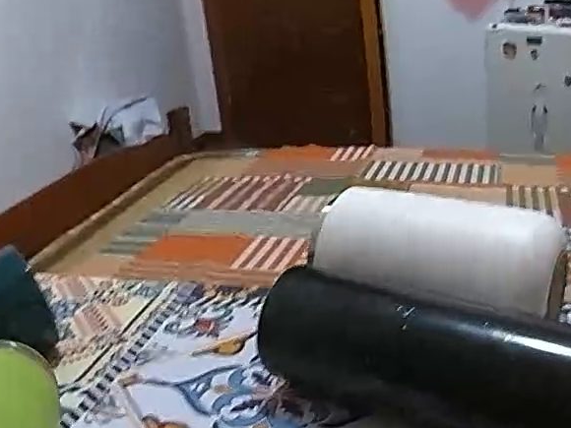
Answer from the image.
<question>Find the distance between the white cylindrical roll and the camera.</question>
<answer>about 28.6 cm</answer>
